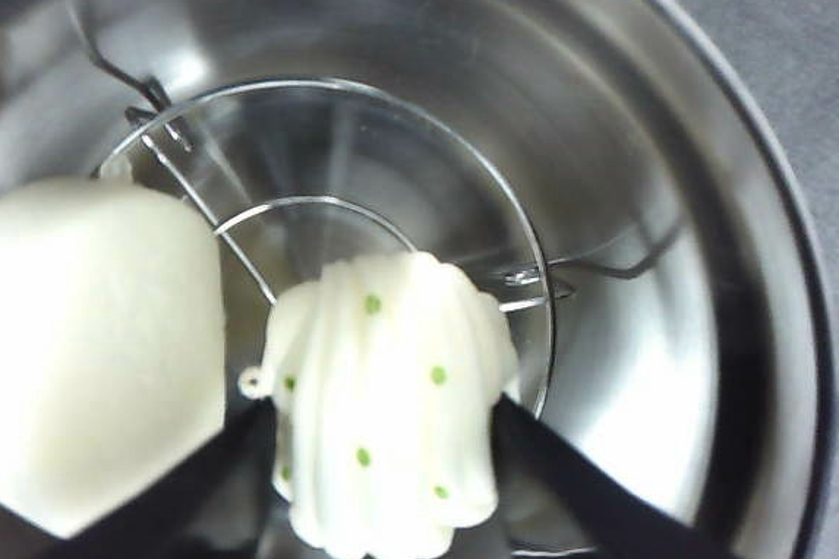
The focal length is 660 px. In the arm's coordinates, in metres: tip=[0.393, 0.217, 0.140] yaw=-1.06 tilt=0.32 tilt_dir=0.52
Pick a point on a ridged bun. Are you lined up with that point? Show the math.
Ridged bun: at (394, 407)
Spot straight below the gripper: (387, 416)
Gap right in the picture ≈ 0.001 m
Gap up in the picture ≈ 0.005 m
Picture right, in the arm's axes = (cos(yaw), sin(yaw)) = (cos(-1.06), sin(-1.06)) = (0.489, -0.872)
Picture up, in the arm's axes = (-sin(yaw), cos(yaw)) = (0.872, 0.489)
Move = gap right × picture right + gap up × picture up = 0.001 × (0.489, -0.872) + 0.005 × (0.872, 0.489) = (0.005, 0.002) m
Target = tip + move = (0.393, 0.217) + (0.005, 0.002) = (0.398, 0.219) m
Length of the move = √(0.005² + 0.002²) = 0.005 m
Lined up (within 0.02 m)? 0.005 < 0.02, so yes
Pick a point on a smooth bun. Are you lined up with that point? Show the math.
Smooth bun: at (65, 349)
Spot straight below the gripper: (387, 416)
Gap right in the picture ≈ -0.053 m
Gap up in the picture ≈ 0.015 m
Picture right, in the arm's axes = (cos(yaw), sin(yaw)) = (cos(-1.06), sin(-1.06)) = (0.489, -0.872)
Picture up, in the arm's axes = (-sin(yaw), cos(yaw)) = (0.872, 0.489)
Move = gap right × picture right + gap up × picture up = -0.053 × (0.489, -0.872) + 0.015 × (0.872, 0.489) = (-0.013, 0.054) m
Target = tip + move = (0.393, 0.217) + (-0.013, 0.054) = (0.380, 0.271) m
Length of the move = √((-0.013)² + 0.054²) = 0.056 m
Lined up (within 0.02 m)? 0.056 ≥ 0.02, so no
